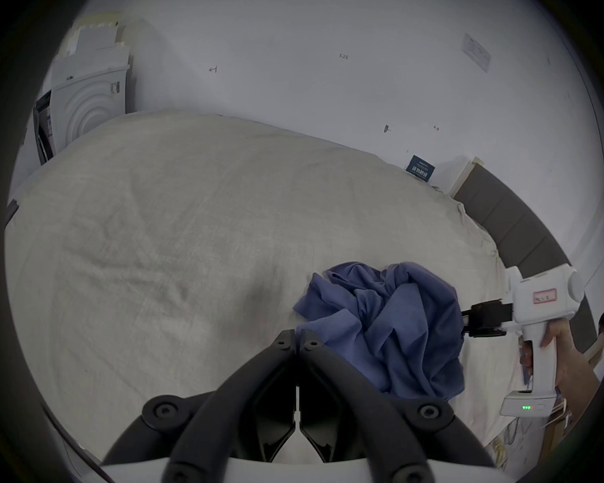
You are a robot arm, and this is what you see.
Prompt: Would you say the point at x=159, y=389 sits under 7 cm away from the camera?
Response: no

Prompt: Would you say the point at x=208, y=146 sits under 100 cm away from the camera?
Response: yes

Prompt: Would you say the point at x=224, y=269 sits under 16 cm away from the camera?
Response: no

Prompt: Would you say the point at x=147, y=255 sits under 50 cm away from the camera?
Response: yes

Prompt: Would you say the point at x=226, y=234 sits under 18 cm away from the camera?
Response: no

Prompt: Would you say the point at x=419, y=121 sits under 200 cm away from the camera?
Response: yes

